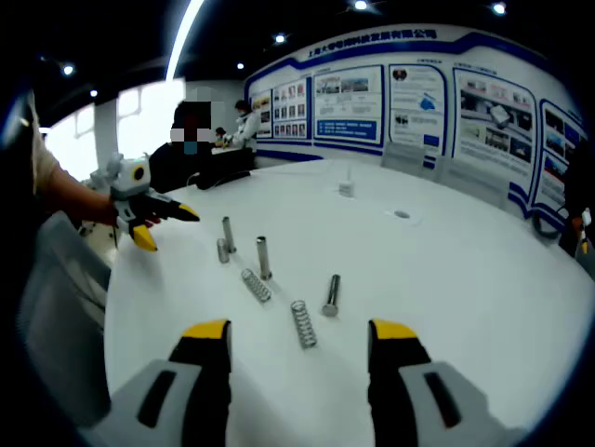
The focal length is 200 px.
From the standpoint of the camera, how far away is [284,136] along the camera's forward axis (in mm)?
3336

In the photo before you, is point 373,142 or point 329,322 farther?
point 373,142

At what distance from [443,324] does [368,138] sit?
94.62 inches

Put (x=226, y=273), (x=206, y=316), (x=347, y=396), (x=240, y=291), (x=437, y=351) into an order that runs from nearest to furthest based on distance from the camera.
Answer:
(x=347, y=396) < (x=437, y=351) < (x=206, y=316) < (x=240, y=291) < (x=226, y=273)

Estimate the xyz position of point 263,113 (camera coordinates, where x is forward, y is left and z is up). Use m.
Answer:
(3.595, 0.786, 2.504)

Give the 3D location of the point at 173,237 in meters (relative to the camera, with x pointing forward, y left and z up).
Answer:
(0.340, 0.259, -0.013)

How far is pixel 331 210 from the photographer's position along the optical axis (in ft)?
1.440

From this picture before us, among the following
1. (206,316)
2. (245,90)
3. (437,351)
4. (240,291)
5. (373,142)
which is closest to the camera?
(437,351)

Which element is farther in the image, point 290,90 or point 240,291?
point 290,90

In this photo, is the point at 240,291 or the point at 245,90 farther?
the point at 245,90

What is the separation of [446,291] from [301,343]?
0.672 feet

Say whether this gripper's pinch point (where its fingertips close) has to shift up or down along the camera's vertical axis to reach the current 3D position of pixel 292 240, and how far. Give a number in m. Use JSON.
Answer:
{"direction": "up", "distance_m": 0.045}

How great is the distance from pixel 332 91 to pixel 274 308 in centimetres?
287.7

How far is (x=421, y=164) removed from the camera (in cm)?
152.5

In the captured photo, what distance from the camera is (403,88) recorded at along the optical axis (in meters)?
1.488

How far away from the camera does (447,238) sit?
323 mm

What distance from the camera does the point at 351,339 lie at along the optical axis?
0.165 m

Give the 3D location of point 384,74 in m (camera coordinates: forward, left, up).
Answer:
(1.558, -0.958, 1.778)

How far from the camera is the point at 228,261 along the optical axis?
0.903ft

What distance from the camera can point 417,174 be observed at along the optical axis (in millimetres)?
1567

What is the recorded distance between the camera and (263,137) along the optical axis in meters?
3.873

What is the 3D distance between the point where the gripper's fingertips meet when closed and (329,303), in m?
0.072

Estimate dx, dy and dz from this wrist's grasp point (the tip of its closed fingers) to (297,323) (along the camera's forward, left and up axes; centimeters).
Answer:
(5.7, 0.7, -3.2)

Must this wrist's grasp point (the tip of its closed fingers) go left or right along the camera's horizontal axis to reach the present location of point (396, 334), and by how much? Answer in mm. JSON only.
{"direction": "right", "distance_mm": 44}

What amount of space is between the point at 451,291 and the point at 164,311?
0.376m

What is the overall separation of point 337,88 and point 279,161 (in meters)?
1.921

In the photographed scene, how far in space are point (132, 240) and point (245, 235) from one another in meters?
0.282
